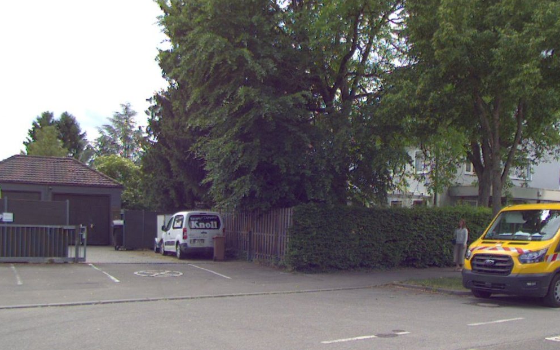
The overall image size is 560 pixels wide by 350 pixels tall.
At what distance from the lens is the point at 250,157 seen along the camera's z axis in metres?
17.2

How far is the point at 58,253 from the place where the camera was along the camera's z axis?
17.3 meters

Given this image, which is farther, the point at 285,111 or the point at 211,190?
the point at 211,190

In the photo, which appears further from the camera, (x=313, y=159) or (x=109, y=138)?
(x=109, y=138)

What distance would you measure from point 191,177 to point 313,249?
30.0 feet

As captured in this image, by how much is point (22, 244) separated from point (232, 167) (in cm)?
756

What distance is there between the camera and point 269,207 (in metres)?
18.2

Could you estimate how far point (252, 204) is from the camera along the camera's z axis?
1846 centimetres

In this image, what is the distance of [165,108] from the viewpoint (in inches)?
1114

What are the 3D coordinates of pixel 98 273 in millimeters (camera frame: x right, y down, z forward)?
(-4803, 2479, 14342)

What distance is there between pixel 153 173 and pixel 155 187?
76cm

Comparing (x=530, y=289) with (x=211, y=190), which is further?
(x=211, y=190)

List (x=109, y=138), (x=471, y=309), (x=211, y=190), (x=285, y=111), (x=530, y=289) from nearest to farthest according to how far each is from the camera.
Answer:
(x=471, y=309), (x=530, y=289), (x=285, y=111), (x=211, y=190), (x=109, y=138)

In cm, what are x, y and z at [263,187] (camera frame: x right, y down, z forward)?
(-55, 39, 1830)

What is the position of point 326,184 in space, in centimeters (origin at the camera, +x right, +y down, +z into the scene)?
(140, 30, 1719)

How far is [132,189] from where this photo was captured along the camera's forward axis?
1454 inches

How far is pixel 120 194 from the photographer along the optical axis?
3627 cm

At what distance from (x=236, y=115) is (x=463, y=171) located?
21370mm

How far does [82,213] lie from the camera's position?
101 feet

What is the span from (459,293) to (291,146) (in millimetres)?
7226

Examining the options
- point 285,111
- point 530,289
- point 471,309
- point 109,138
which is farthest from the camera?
point 109,138

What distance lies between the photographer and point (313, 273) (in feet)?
52.0

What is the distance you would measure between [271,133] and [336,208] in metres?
3.21
